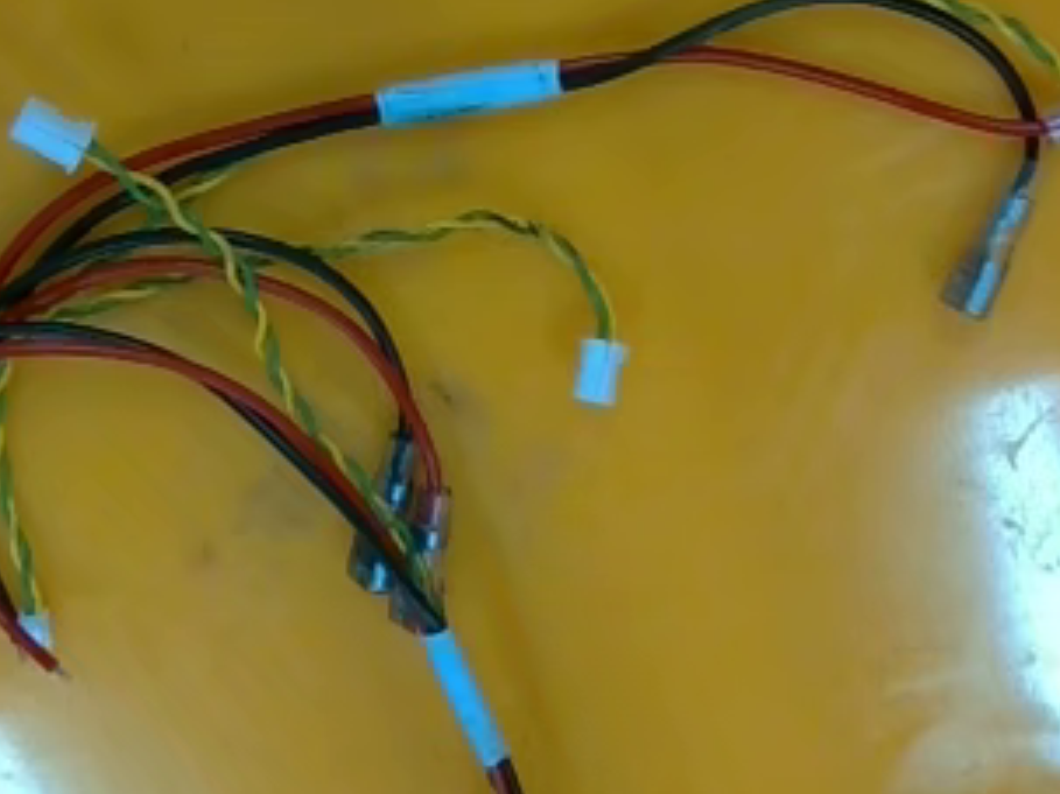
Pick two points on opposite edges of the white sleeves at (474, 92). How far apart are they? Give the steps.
Physical size ≈ 2.2 cm
Opposite edges: (380, 107), (556, 80)
Size in pixels = √((556 - 380)² + (107 - 80)²) = 178 px
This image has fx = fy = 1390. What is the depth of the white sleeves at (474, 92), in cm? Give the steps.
Depth = focal length · physical size / size in pixels = 1390 · 2.2 / 178 = 17.2 cm
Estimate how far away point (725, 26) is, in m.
0.167
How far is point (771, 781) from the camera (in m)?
0.213
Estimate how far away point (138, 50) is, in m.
0.168
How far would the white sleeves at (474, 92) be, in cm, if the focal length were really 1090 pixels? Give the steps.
Depth = focal length · physical size / size in pixels = 1090 · 2.2 / 178 = 13.5 cm
